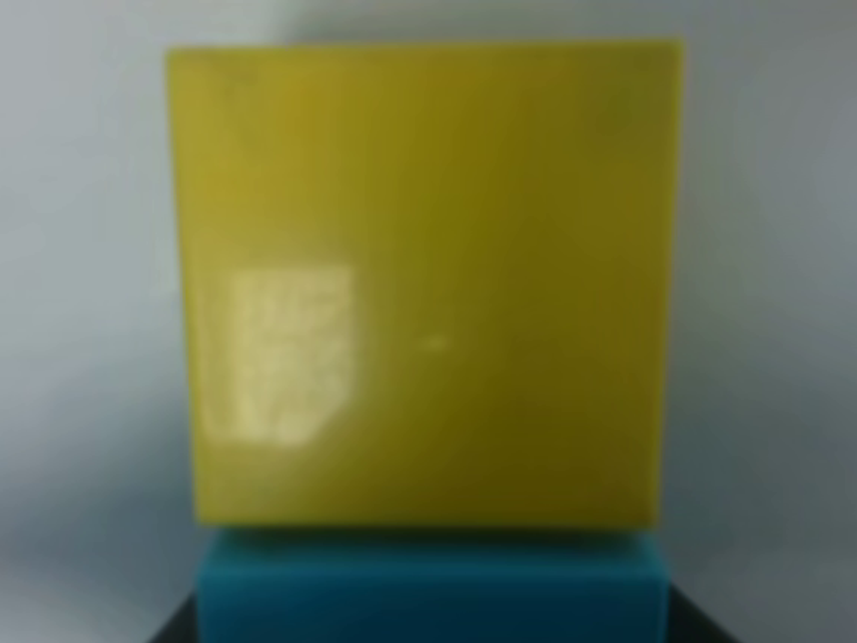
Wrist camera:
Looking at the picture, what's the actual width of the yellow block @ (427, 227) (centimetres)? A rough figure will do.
4 centimetres.
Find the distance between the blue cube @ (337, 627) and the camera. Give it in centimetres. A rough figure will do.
8 centimetres.
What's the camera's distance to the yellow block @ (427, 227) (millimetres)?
81 millimetres.
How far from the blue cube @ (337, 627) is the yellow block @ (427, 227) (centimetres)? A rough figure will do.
4 centimetres.
